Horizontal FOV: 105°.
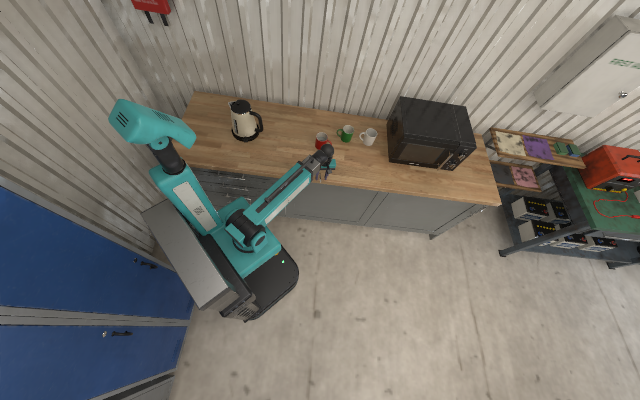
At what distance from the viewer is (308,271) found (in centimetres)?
221.1

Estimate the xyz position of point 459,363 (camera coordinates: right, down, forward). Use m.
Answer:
(1.134, 1.329, 2.024)

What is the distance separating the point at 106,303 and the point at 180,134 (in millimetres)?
830

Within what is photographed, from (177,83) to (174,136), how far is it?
1.457m

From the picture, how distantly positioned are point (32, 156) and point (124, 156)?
0.568 m

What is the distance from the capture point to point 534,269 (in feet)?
8.153

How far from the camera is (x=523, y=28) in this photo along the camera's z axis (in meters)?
1.304

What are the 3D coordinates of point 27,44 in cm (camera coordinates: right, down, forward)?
(-120.7, -64.2, 102.8)

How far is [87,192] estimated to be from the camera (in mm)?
1401

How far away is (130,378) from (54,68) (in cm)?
152.1

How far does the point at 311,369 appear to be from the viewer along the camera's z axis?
6.183 feet

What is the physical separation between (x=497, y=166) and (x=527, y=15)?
125.9cm

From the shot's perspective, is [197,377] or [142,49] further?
[197,377]

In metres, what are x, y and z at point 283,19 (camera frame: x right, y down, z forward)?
(-0.198, -0.979, 1.351)

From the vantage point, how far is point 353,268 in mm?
2271

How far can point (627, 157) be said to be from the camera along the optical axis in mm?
1704

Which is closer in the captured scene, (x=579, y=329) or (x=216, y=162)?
(x=216, y=162)

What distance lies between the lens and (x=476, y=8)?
49.26 inches

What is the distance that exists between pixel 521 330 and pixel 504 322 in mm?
155

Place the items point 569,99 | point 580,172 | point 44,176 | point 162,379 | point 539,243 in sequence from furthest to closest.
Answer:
point 539,243 → point 580,172 → point 162,379 → point 569,99 → point 44,176

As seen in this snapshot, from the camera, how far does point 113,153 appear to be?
1.572 meters

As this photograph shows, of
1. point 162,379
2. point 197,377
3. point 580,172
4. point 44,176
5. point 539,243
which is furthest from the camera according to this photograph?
point 539,243

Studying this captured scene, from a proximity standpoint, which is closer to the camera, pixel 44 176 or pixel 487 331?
pixel 44 176
